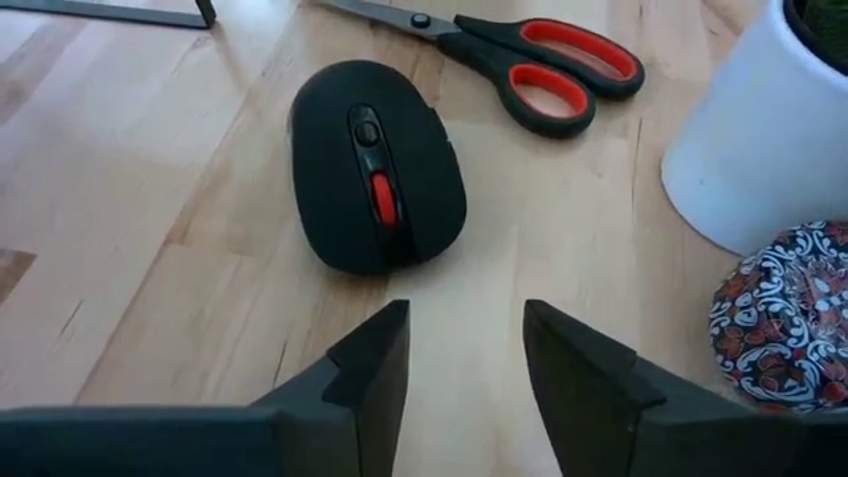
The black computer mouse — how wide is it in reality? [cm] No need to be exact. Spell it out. six centimetres
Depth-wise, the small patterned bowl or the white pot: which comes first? the small patterned bowl
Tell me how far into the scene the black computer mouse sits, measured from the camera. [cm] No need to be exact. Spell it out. fifteen centimetres
